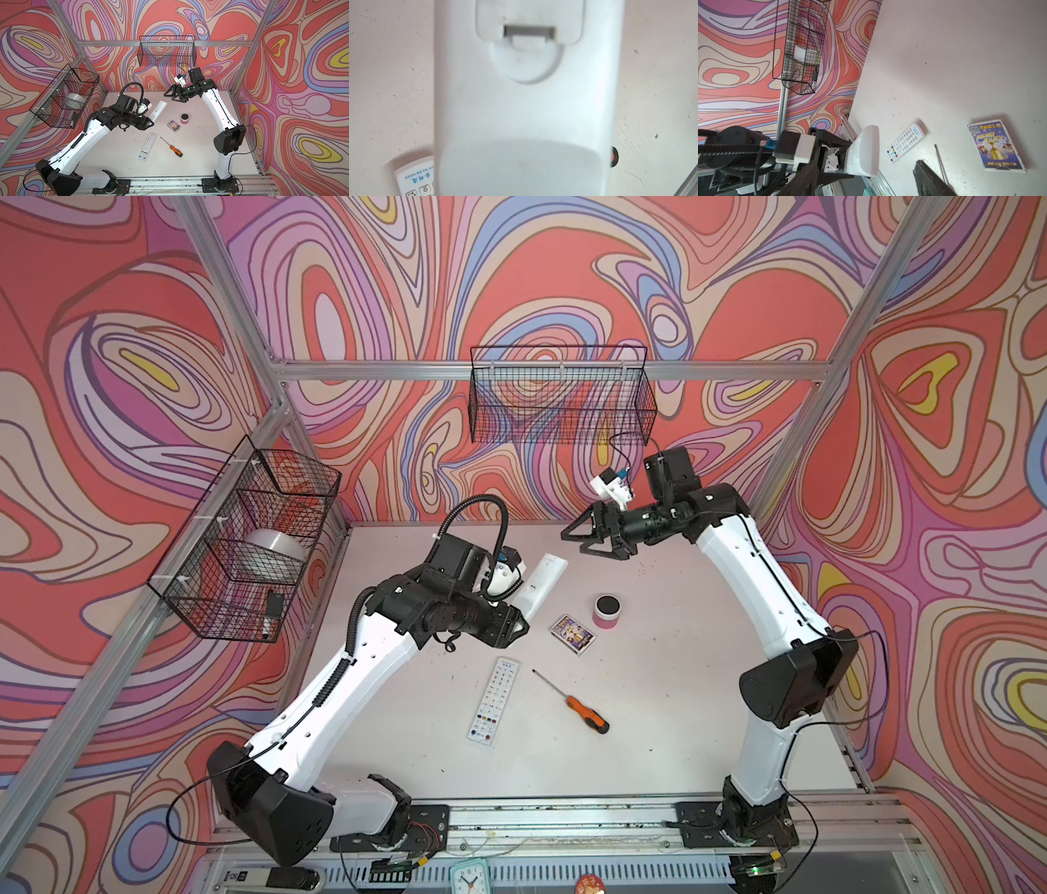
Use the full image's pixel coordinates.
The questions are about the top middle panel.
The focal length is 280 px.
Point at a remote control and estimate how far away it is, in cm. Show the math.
Location: (527, 114)
Edges: (434, 104), (614, 104)
Size in the image = 614 − 434 = 180 px
Real size ≈ 4.4 cm
Depth = focal length × real size / size in the image = 280 × 4.4 / 180 = 6.8 cm
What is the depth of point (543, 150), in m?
0.07
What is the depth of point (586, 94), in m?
0.07
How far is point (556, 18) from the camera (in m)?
0.06
